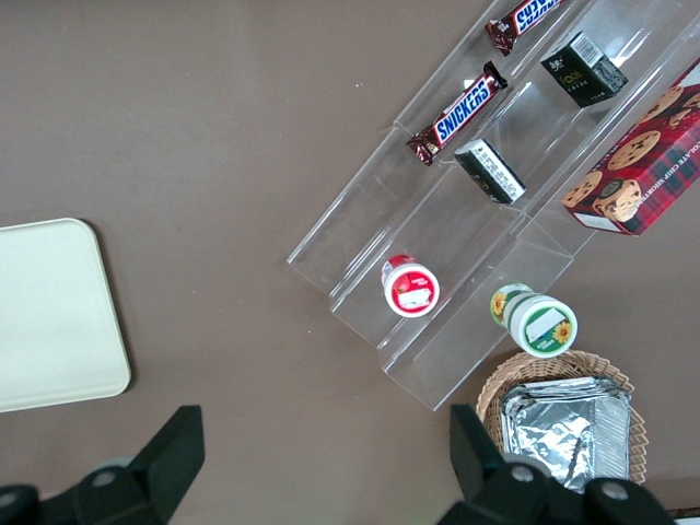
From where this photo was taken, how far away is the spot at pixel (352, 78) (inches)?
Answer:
22.4
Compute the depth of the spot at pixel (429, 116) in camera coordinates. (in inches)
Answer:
22.7
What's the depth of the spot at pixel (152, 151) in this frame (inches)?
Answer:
22.8
